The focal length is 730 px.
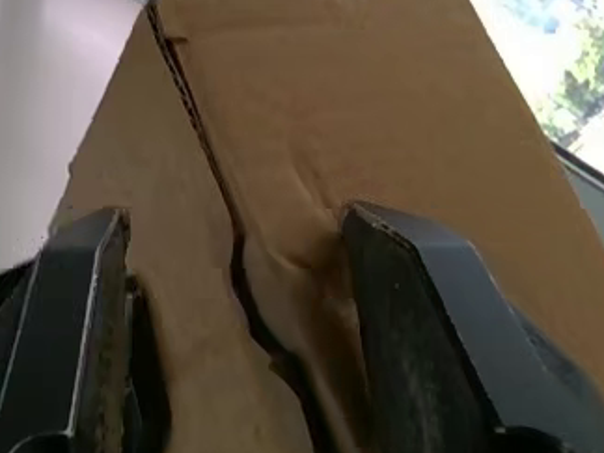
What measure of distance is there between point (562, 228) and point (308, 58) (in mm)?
53

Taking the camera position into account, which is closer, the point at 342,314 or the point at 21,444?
the point at 21,444

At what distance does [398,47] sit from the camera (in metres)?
0.132

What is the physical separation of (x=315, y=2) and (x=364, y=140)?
0.090 feet

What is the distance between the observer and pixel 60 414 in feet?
0.201

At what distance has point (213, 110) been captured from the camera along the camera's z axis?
0.105 meters

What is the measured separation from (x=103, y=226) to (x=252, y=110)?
0.035 metres

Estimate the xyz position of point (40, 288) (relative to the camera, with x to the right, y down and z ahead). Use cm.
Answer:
(-2.7, 0.6, 7.3)

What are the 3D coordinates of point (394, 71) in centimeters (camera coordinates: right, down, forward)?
(1.6, -2.7, 12.8)

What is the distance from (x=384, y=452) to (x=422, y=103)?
65mm

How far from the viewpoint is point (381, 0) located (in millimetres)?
135

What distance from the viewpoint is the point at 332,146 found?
11.3cm

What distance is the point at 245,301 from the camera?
10.1 centimetres

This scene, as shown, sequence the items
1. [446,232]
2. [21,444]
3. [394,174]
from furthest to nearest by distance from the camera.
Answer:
[394,174] → [446,232] → [21,444]

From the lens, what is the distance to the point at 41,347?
0.067 meters

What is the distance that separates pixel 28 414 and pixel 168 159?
0.189 feet

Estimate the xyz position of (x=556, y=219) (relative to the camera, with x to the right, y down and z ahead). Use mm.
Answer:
(44, -2, 134)

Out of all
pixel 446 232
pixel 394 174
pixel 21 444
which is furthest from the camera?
pixel 394 174

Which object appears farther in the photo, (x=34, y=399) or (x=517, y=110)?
(x=517, y=110)

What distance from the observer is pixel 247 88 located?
0.361 ft

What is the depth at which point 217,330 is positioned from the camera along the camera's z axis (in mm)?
108

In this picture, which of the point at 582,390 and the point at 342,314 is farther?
the point at 342,314

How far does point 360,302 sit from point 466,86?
6.2 cm
